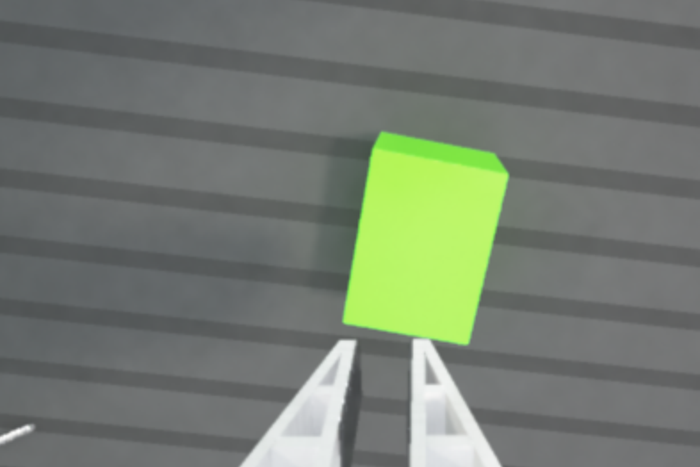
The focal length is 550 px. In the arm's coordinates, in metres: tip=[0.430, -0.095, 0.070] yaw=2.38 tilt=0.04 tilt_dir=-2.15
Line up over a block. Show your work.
Block: at (424, 237)
Spot straight below the gripper: (399, 249)
Gap right in the picture ~ 0.011 m
Gap up in the picture ~ 0.005 m
Picture right, in the arm's axes = (cos(yaw), sin(yaw)) = (cos(2.38), sin(2.38)) = (-0.724, 0.690)
Picture up, in the arm's axes = (-sin(yaw), cos(yaw)) = (-0.690, -0.724)
Move = gap right * picture right + gap up * picture up = 0.011 * (-0.724, 0.690) + 0.005 * (-0.690, -0.724) = (-0.011, 0.004) m
Goal = tip + move = (0.430, -0.095) + (-0.011, 0.004) = (0.419, -0.091) m
Length of the move = sqrt((-0.011)**2 + 0.004**2) = 0.012 m
Lined up before moving (within 0.02 m)? 0.012 < 0.02, so yes
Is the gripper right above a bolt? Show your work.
Bolt: at (11, 435)
Spot straight below the gripper: (399, 249)
Gap right in the picture ~ -0.225 m
Gap up in the picture ~ -0.129 m
Picture right, in the arm's axes = (cos(yaw), sin(yaw)) = (cos(2.38), sin(2.38)) = (-0.724, 0.690)
Picture up, in the arm's axes = (-sin(yaw), cos(yaw)) = (-0.690, -0.724)
Move = gap right * picture right + gap up * picture up = -0.225 * (-0.724, 0.690) + (-0.129) * (-0.690, -0.724) = (0.252, -0.062) m
Goal = tip + move = (0.430, -0.095) + (0.252, -0.062) = (0.682, -0.157) m
Length of the move = sqrt(0.252**2 + (-0.062)**2) = 0.260 m
Lined up (within 0.02 m)? 0.260 >= 0.02, so no
